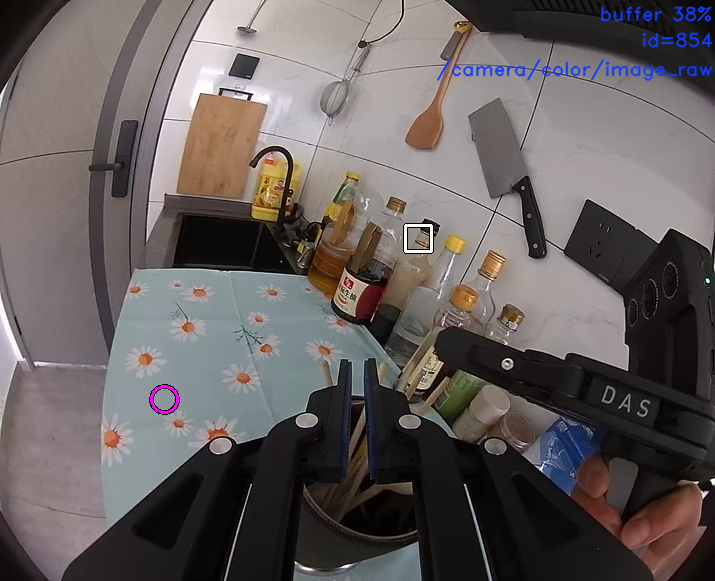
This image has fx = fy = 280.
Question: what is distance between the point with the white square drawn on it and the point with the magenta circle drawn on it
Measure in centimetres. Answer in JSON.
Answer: {"answer_cm": 45.8}

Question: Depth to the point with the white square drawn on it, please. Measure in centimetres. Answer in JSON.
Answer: {"answer_cm": 46.4}

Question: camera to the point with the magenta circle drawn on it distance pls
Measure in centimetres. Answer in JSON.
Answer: {"answer_cm": 25.9}

